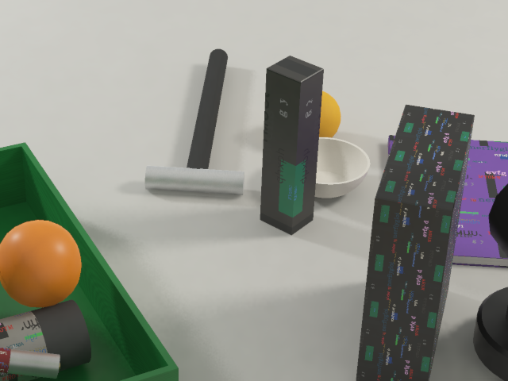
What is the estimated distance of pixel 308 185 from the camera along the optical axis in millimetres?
1304

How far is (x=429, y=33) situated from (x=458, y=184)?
74.7 centimetres

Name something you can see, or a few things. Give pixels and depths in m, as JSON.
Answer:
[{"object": "hammer", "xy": [202, 145], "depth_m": 1.417}]

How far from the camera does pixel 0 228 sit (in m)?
1.306

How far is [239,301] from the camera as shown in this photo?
1220 mm

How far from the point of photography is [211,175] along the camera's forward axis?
1.366m

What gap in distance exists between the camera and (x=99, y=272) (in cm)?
115.0

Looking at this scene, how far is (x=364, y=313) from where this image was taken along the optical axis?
42.40 inches

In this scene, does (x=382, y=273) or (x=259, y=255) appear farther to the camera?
(x=259, y=255)

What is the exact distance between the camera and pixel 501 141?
1472 mm

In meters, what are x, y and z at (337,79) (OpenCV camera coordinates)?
(0.111, -0.147, 1.617)

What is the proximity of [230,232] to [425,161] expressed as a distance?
1.050ft

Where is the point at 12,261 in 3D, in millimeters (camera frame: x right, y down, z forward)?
(-213, 63, 1077)

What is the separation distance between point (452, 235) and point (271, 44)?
66.7 cm

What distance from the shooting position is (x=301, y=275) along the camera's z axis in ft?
4.128

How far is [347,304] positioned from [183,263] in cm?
17.7

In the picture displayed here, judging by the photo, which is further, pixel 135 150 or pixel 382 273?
pixel 135 150

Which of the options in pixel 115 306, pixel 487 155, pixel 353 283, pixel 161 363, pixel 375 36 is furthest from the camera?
pixel 375 36
